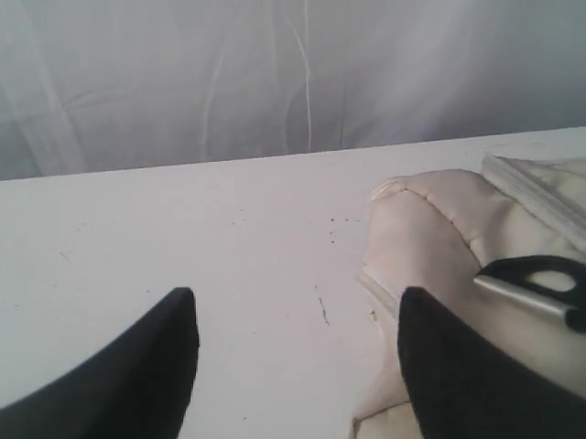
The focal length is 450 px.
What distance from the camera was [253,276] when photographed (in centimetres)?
42.8

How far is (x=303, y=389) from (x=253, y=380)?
0.124ft

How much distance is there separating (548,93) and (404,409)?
1.894 ft

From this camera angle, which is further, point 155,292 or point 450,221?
point 155,292

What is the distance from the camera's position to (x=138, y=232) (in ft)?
1.60

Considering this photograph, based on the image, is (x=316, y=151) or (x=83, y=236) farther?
(x=316, y=151)

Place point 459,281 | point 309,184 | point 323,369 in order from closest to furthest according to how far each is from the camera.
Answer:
point 459,281 < point 323,369 < point 309,184

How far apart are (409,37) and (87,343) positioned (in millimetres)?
506

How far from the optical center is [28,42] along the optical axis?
52.0 cm

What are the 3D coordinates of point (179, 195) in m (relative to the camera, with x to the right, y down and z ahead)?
(-0.137, -0.004, 0.548)

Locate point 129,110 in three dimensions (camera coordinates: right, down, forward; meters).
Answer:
(-0.211, -0.116, 0.591)

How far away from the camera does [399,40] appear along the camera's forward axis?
588 millimetres

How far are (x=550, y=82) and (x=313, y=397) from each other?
23.22 inches

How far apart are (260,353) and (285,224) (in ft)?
0.56

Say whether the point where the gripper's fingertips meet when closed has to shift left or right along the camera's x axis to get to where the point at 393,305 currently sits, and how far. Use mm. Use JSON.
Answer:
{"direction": "right", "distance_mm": 43}

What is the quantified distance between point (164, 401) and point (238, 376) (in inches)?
10.31

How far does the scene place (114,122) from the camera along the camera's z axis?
59.6 cm

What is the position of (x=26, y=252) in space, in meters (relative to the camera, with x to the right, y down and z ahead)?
(-0.269, 0.055, 0.460)

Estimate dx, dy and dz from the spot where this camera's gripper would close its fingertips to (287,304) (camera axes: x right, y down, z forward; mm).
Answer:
(-6, 61, 278)

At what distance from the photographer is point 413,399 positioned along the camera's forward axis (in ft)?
0.36

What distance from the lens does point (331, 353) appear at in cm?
35.4

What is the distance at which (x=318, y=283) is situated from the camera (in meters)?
0.42

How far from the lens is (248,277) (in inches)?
16.81

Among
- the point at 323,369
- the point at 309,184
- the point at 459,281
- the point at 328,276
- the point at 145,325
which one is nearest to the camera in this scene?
the point at 145,325

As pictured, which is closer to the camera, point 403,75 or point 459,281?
point 459,281

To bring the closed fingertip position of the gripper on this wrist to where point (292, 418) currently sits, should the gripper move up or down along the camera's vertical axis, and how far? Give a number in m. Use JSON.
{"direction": "down", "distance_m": 0.118}

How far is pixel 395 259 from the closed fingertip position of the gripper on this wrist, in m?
0.10
